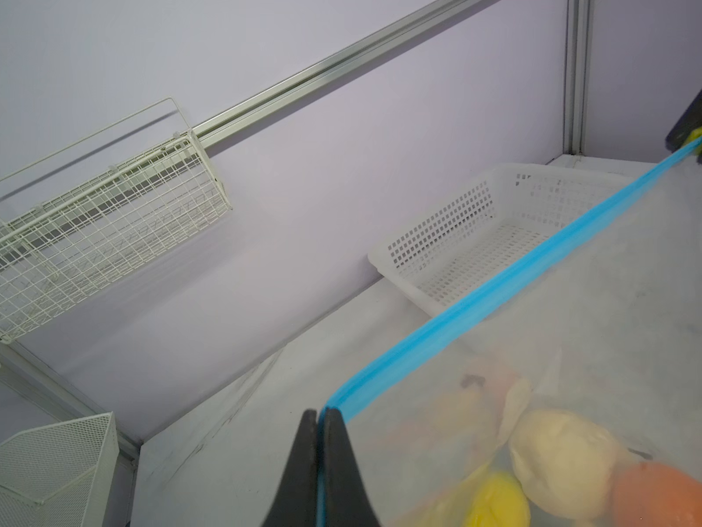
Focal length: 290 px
How far from the camera would you say point [664, 86] is? I need it in cm. Leave out the unit. Answer: 62.4
How far off is point [241, 212] from whoever took this picture? I need it in cm. Leave out the unit. Answer: 49.4
Which is farther away in this picture, point [52, 249] or point [53, 398]? Answer: point [53, 398]
